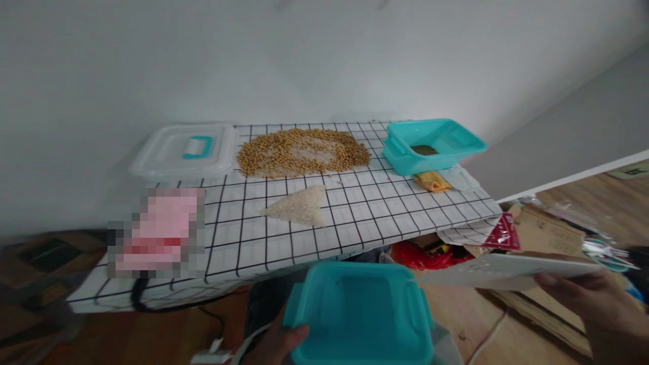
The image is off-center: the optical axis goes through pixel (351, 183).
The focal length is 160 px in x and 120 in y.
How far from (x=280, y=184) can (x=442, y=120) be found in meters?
0.430

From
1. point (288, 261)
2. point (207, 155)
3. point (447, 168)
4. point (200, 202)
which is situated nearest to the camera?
point (288, 261)

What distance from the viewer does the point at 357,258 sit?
441 millimetres

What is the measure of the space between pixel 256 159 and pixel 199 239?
0.693ft

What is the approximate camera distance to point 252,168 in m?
0.336

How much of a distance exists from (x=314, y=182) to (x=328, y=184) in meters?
0.031

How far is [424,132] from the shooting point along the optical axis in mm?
430

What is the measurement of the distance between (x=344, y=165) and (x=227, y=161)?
0.239m

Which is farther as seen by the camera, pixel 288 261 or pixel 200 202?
pixel 200 202

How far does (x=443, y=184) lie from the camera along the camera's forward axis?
1.166 ft

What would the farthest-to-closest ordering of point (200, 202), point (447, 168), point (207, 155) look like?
point (447, 168), point (207, 155), point (200, 202)

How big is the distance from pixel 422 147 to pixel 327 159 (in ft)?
0.906

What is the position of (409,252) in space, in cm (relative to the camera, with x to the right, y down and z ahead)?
(31.9, 50.6, 88.7)

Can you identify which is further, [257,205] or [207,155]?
[207,155]

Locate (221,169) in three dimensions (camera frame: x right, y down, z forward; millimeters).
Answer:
(-258, -38, 317)

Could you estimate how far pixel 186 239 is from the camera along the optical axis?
0.847 feet

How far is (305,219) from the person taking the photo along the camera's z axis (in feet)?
0.934

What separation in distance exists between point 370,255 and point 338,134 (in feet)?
1.501

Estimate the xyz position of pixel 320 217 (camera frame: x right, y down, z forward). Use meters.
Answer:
(-0.056, 0.082, 0.294)

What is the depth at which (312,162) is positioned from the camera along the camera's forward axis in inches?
14.08

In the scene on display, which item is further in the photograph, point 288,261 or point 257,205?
point 257,205

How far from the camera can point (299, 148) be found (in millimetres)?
356

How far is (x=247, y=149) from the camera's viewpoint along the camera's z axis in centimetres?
36.4
